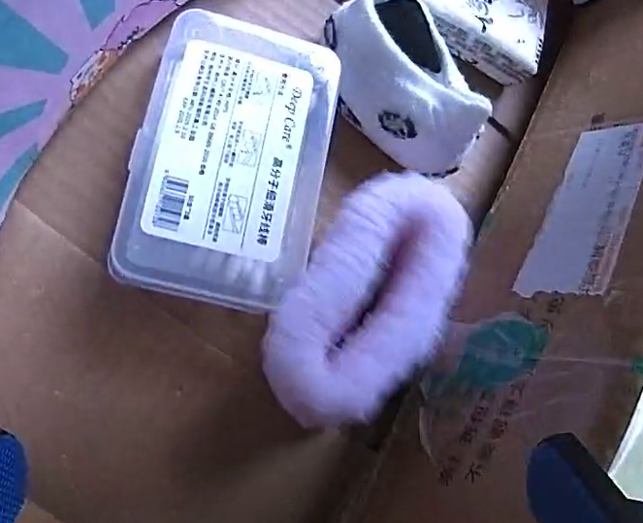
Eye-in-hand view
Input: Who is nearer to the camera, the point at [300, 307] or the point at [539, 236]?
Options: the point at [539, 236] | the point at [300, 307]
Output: the point at [300, 307]
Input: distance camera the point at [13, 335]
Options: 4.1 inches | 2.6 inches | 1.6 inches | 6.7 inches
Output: 6.7 inches
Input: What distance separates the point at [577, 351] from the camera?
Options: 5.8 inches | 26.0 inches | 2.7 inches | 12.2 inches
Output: 5.8 inches
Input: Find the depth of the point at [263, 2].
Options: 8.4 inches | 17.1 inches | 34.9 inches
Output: 8.4 inches
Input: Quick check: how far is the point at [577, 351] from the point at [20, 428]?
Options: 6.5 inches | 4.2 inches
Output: 6.5 inches
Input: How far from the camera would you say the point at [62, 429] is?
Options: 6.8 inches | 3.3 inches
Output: 6.8 inches
